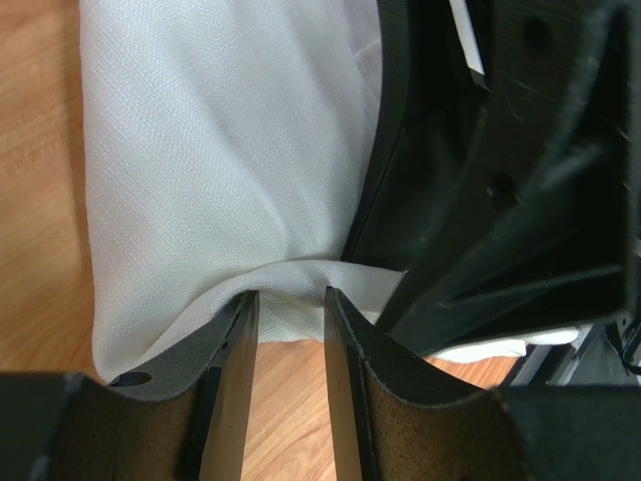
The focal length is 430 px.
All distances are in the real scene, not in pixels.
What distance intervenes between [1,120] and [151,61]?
0.04 m

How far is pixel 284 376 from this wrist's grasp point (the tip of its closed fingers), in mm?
39

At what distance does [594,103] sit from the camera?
0.09 metres

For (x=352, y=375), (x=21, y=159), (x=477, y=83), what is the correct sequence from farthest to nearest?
1. (x=477, y=83)
2. (x=21, y=159)
3. (x=352, y=375)

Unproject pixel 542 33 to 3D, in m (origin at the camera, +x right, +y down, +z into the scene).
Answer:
(0.039, -0.036, 0.078)

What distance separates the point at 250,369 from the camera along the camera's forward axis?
0.12 meters

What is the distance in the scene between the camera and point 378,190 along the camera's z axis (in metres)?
0.15

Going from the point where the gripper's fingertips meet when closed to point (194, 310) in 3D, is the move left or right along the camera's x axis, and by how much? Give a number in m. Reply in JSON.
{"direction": "left", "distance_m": 0.029}

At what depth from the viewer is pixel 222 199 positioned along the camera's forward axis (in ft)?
0.45

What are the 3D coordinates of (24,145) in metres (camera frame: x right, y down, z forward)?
(-0.080, -0.026, 0.112)

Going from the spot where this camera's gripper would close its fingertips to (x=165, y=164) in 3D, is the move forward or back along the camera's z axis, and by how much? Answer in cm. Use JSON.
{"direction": "back", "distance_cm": 2.1}

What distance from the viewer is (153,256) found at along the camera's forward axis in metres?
0.13

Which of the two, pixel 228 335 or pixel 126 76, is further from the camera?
pixel 126 76

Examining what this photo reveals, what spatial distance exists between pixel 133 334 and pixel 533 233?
0.12 meters

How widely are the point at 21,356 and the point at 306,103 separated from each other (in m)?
0.12

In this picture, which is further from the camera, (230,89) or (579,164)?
(230,89)

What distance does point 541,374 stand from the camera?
30.4cm

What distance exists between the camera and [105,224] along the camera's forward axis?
12.2 cm

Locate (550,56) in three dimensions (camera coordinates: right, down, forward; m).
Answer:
(0.040, -0.032, 0.078)

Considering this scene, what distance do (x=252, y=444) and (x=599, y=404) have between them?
0.497 ft

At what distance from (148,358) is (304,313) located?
0.06 m

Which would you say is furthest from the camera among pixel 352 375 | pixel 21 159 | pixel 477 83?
pixel 477 83

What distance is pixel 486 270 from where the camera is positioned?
123 mm

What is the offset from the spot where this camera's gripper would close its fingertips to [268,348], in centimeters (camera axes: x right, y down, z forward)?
(-0.9, 2.1, 1.5)

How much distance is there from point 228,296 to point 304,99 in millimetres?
74

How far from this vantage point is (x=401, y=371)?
3.17 inches

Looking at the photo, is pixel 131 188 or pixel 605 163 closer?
pixel 605 163
